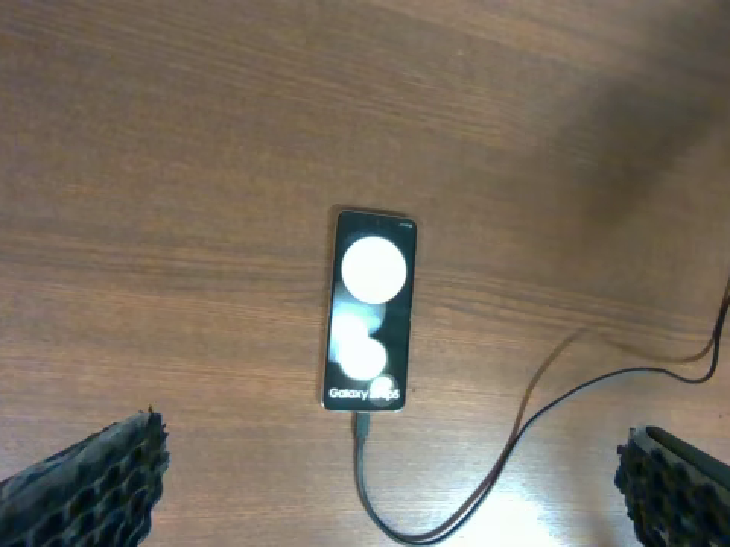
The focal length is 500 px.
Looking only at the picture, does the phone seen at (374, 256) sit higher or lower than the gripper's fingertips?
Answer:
higher
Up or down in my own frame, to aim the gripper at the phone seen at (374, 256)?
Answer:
down
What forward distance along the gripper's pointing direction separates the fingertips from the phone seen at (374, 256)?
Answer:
about 0.313 m
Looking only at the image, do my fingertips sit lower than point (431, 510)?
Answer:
no
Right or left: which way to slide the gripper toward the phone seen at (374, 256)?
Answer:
left
